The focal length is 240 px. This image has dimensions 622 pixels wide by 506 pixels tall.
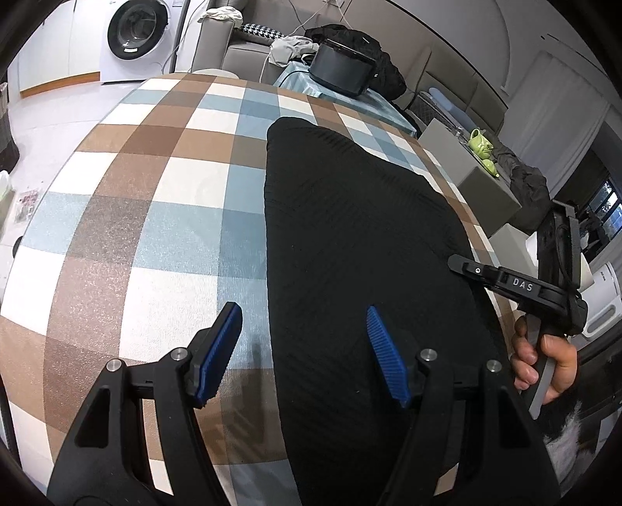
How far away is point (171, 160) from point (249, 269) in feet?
0.512

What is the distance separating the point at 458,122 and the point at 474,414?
2818 millimetres

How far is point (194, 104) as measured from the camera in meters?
0.308

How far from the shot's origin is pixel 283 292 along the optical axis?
134mm

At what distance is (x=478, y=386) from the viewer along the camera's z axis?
0.049 metres

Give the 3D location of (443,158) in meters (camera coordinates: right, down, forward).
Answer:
(0.582, -0.357, 0.823)

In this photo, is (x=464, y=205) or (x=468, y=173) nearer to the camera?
(x=464, y=205)

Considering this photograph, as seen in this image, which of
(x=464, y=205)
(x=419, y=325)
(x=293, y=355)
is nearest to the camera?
(x=293, y=355)

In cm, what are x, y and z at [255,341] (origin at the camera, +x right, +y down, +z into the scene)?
(-3.4, 6.9, 15.7)

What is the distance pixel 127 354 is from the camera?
4.49 inches

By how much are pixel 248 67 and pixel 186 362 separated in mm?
1676

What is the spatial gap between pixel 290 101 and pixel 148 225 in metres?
0.389

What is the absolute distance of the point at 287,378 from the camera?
0.345 feet

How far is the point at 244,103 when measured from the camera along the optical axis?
14.08 inches

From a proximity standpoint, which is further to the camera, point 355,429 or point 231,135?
point 231,135

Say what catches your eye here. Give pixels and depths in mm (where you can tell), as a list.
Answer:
- grey box (466, 182): 714 mm
- washing machine (136, 35)
- black ribbed garment (361, 241): 179 mm
- checked tablecloth (155, 194): 193 mm
- black bin (342, 74): 874 mm

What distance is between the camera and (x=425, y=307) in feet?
0.561

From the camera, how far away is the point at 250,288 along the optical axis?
0.180 m
